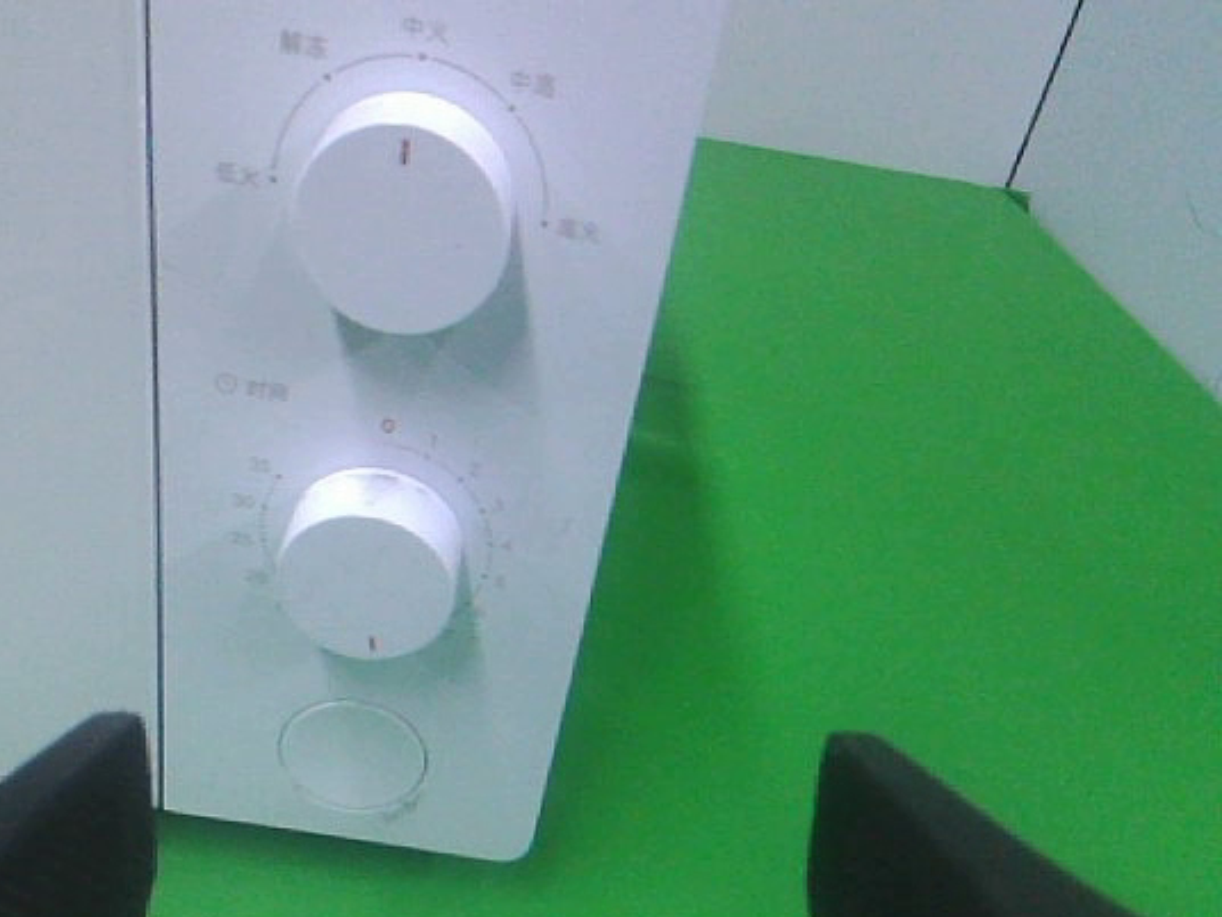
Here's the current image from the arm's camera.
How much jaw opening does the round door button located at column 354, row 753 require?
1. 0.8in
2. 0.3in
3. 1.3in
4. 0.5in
3. 1.3in
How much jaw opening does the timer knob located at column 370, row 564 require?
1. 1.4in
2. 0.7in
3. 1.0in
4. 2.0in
1. 1.4in
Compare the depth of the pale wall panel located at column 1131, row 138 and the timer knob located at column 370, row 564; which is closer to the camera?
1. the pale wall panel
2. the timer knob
2. the timer knob
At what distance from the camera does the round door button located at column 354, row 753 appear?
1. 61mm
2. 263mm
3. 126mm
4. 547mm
2. 263mm
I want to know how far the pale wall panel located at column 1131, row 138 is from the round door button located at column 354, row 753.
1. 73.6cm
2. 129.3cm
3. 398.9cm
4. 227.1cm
1. 73.6cm
